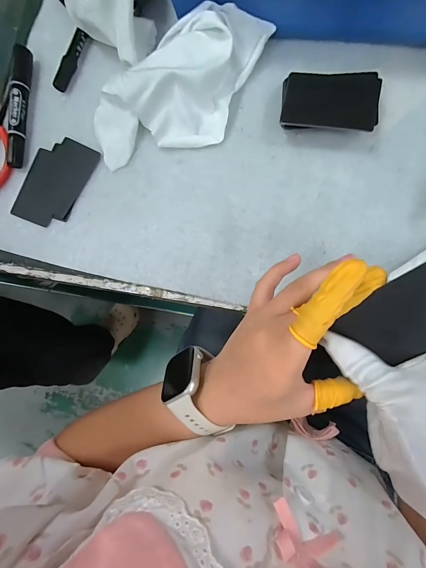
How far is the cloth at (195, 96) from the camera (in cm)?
29.7
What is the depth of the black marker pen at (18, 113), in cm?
33.8
